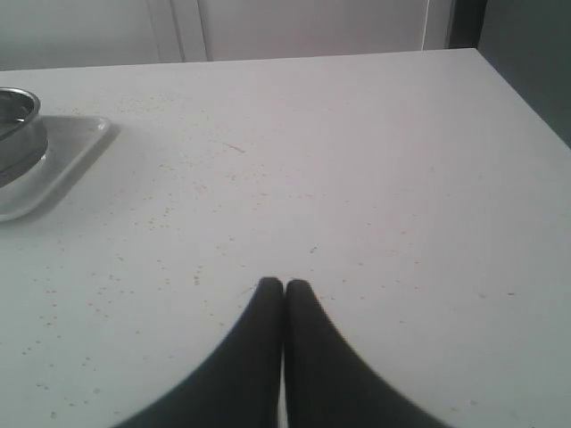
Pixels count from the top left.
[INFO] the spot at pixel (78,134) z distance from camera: 21 in.
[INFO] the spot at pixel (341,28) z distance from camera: 29 in.
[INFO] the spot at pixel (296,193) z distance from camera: 16 in.
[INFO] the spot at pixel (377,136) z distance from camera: 19 in.
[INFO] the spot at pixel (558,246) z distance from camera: 13 in.
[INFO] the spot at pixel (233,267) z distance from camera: 13 in.
